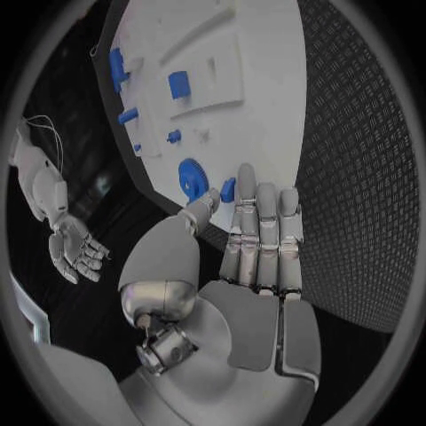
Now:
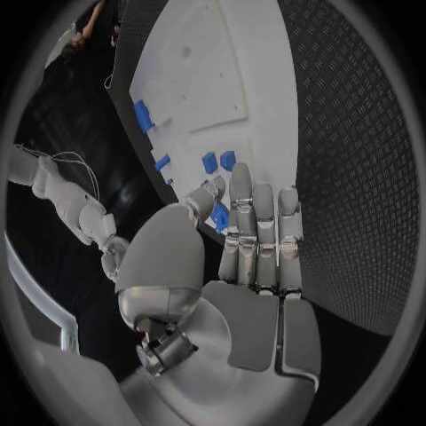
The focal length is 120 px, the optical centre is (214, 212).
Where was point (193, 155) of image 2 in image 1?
[164, 96]
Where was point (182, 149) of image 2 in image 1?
[152, 95]
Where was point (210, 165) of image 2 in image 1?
[179, 84]
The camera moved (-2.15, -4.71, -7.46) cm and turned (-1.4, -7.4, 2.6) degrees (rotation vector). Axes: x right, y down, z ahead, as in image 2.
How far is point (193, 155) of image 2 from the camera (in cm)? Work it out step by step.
Same point in image 1: (164, 96)
Lens distortion: too large to triangulate
Estimated depth ≈ 21.0 cm
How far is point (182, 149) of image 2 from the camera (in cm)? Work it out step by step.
Same point in image 1: (152, 95)
Lens distortion: too large to triangulate
Estimated depth ≈ 22.3 cm
